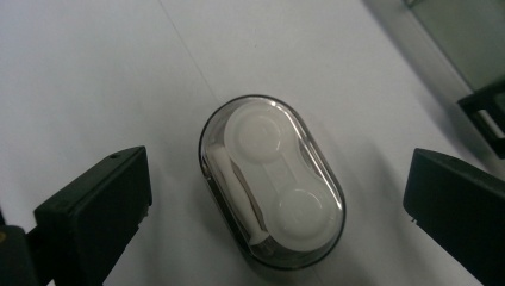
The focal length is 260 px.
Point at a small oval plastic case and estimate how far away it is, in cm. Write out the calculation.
Location: (272, 181)
Endpoints: (231, 101), (312, 263)
Size in the image = sqrt((312 - 231)^2 + (263 - 101)^2) = 181 px
Real size: about 6.3 cm
Depth = focal length * real size / size in the image = 260 * 6.3 / 181 = 9.0 cm
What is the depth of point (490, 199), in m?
0.061
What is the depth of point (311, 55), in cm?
11.5
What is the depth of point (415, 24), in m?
0.113
